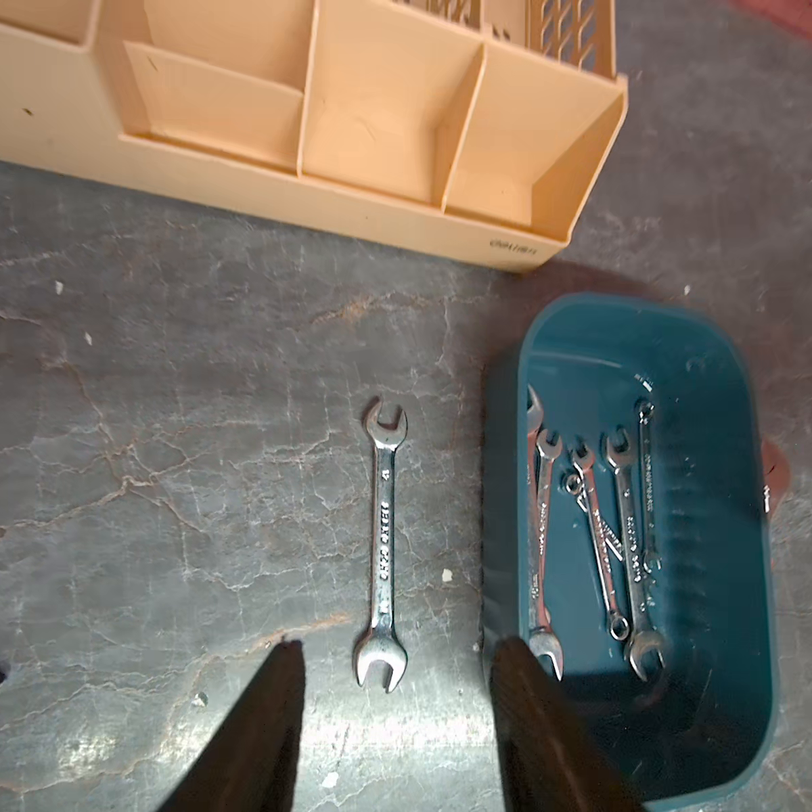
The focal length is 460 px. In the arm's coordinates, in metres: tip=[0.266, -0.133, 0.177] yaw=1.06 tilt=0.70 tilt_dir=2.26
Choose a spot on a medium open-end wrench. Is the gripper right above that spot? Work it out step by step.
Medium open-end wrench: pixel (378, 647)
Going straight down, the gripper lands at: (309, 552)
Offset right in the picture ≈ 0.039 m
Offset up in the picture ≈ -0.048 m
Picture right, in the arm's axes = (cos(yaw), sin(yaw)) = (cos(1.06), sin(1.06)) = (0.489, 0.872)
Picture up, in the arm's axes = (-sin(yaw), cos(yaw)) = (-0.872, 0.489)
Move = offset right · picture right + offset up · picture up = 0.039 · (0.489, 0.872) + (-0.048) · (-0.872, 0.489) = (0.061, 0.011) m
Goal = tip + move = (0.266, -0.133) + (0.061, 0.011) = (0.327, -0.122) m
Distance to move = √(0.061² + 0.011²) = 0.062 m
Lined up (within 0.02 m)? 0.062 ≥ 0.02, so no
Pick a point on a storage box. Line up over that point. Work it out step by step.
Storage box: pixel (400, 125)
Going straight down, the gripper lands at: (309, 552)
Offset right in the picture ≈ 0.042 m
Offset up in the picture ≈ 0.231 m
Picture right, in the arm's axes = (cos(yaw), sin(yaw)) = (cos(1.06), sin(1.06)) = (0.489, 0.872)
Picture up, in the arm's axes = (-sin(yaw), cos(yaw)) = (-0.872, 0.489)
Move = offset right · picture right + offset up · picture up = 0.042 · (0.489, 0.872) + 0.231 · (-0.872, 0.489) = (-0.181, 0.150) m
Goal = tip + move = (0.266, -0.133) + (-0.181, 0.150) = (0.085, 0.017) m
Distance to move = √((-0.181)² + 0.150²) = 0.235 m
Already lined up (within 0.02 m)? 0.235 ≥ 0.02, so no
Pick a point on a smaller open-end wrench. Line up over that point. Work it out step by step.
Smaller open-end wrench: pixel (617, 624)
Going straight down, the gripper lands at: (309, 552)
Offset right in the picture ≈ 0.202 m
Offset up in the picture ≈ -0.050 m
Picture right, in the arm's axes = (cos(yaw), sin(yaw)) = (cos(1.06), sin(1.06)) = (0.489, 0.872)
Picture up, in the arm's axes = (-sin(yaw), cos(yaw)) = (-0.872, 0.489)
Move = offset right · picture right + offset up · picture up = 0.202 · (0.489, 0.872) + (-0.050) · (-0.872, 0.489) = (0.142, 0.152) m
Goal = tip + move = (0.266, -0.133) + (0.142, 0.152) = (0.408, 0.019) m
Distance to move = √(0.142² + 0.152²) = 0.208 m
Already lined up (within 0.02 m)? 0.208 ≥ 0.02, so no
